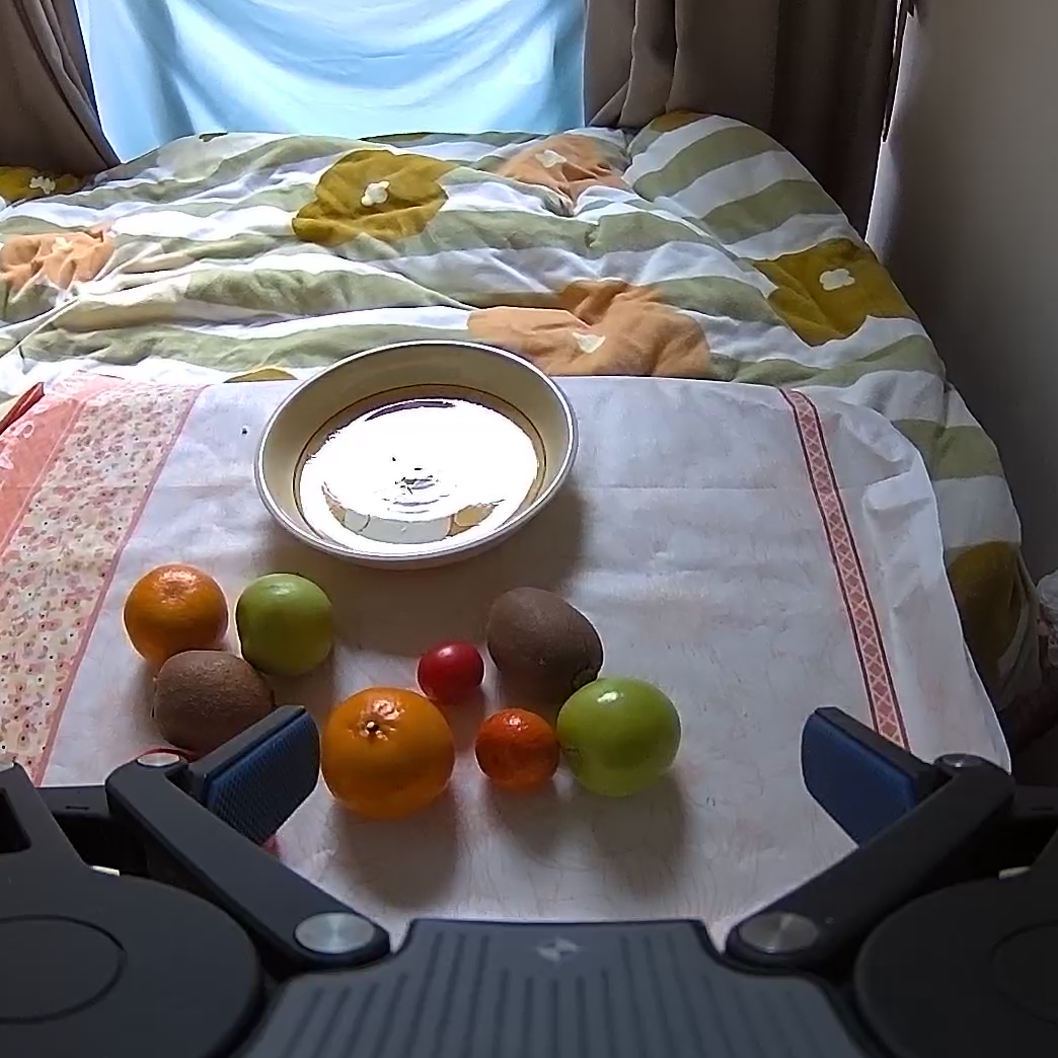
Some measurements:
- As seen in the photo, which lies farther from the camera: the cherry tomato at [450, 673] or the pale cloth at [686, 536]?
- the pale cloth
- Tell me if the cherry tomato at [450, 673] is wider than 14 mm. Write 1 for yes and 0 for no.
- 1
